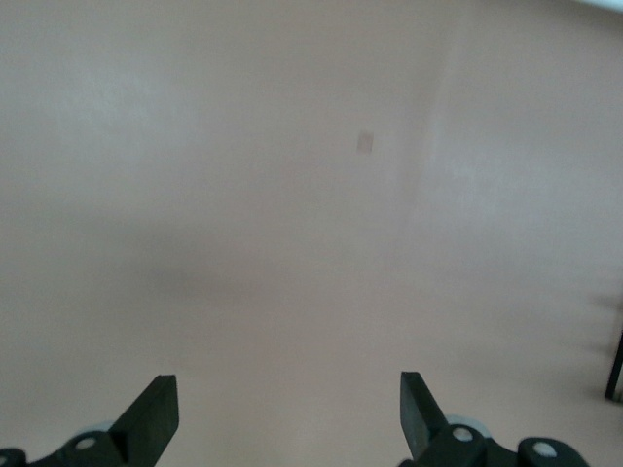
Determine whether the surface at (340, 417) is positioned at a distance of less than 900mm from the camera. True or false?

True

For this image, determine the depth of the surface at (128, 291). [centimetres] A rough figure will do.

~60cm

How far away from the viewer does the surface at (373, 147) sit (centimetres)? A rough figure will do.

~58cm

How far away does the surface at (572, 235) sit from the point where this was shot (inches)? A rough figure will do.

~23in

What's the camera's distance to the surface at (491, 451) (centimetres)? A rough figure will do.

~10cm

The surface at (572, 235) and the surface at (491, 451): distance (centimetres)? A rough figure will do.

~61cm

